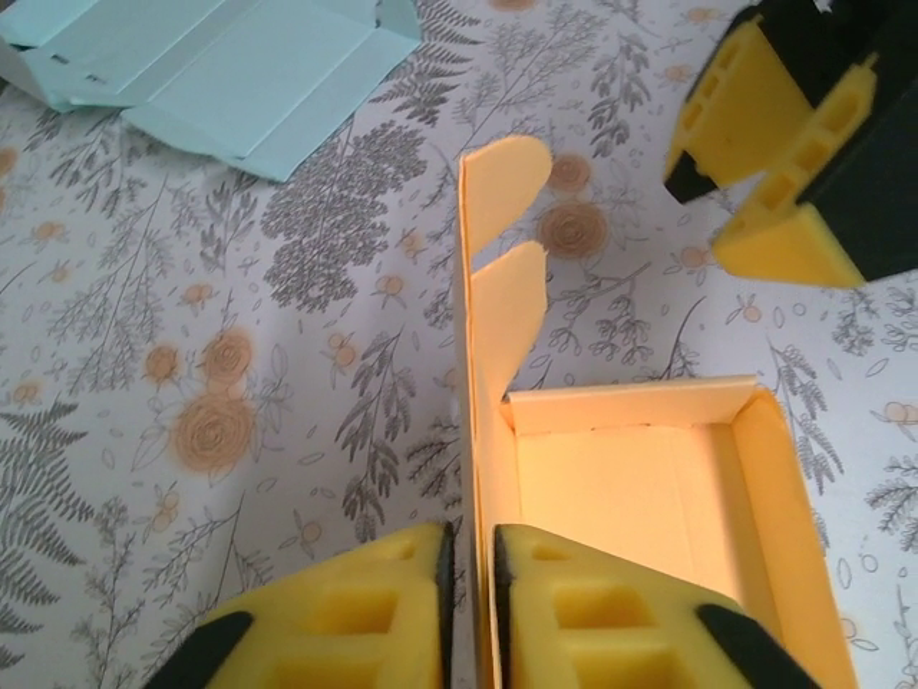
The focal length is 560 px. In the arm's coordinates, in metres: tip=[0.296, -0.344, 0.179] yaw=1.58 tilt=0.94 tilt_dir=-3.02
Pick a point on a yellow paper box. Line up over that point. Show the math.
Yellow paper box: at (674, 477)
Going straight down, the gripper lands at: (530, 602)
Offset right in the image ≈ 0.066 m
Offset up in the image ≈ 0.048 m
Image right, in the arm's axes = (cos(yaw), sin(yaw)) = (cos(1.58), sin(1.58)) = (-0.009, 1.000)
Image up, in the arm's axes = (-sin(yaw), cos(yaw)) = (-1.000, -0.009)
Move = offset right · image right + offset up · image up = 0.066 · (-0.009, 1.000) + 0.048 · (-1.000, -0.009) = (-0.049, 0.066) m
Target = tip + move = (0.296, -0.344) + (-0.049, 0.066) = (0.247, -0.278) m
Distance to move = √((-0.049)² + 0.066²) = 0.082 m
Lined up already (within 0.02 m)? 0.082 ≥ 0.02, so no
